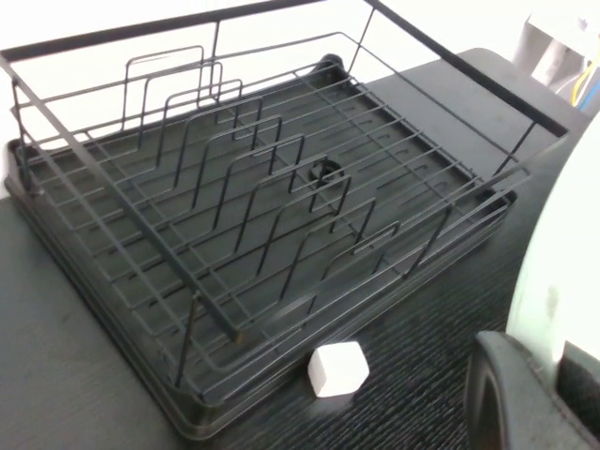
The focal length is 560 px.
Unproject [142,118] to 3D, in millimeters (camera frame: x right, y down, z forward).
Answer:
(-152, -113, 564)

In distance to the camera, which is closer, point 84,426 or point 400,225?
point 84,426

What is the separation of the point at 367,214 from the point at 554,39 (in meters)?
0.881

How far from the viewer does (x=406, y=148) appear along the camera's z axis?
70.0 cm

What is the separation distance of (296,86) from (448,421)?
46.1cm

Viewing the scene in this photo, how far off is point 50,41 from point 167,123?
0.159m

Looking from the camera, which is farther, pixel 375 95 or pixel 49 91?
pixel 375 95

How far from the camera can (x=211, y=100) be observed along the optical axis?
64.3 centimetres

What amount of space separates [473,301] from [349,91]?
0.348 m

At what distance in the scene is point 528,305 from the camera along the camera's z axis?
12.2 cm

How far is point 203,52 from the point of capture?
593 millimetres

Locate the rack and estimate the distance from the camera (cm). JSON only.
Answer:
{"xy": [234, 216], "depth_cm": 55.0}

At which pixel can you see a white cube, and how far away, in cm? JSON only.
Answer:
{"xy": [337, 368], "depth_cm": 43.0}

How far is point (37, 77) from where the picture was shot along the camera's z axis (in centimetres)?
47.8

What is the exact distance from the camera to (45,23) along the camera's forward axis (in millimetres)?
454

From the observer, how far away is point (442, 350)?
1.637ft

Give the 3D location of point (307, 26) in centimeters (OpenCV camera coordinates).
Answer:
(1.4, -25.3, 69.8)

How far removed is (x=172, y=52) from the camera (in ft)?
1.825

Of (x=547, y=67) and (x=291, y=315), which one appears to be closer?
(x=291, y=315)
